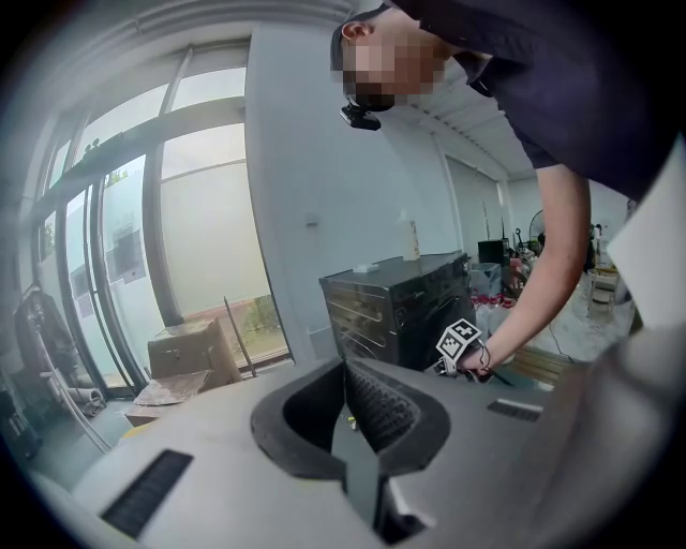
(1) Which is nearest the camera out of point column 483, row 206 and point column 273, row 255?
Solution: point column 273, row 255
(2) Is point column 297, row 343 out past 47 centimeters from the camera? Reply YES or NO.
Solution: YES
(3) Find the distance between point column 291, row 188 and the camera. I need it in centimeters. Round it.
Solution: 108 centimeters
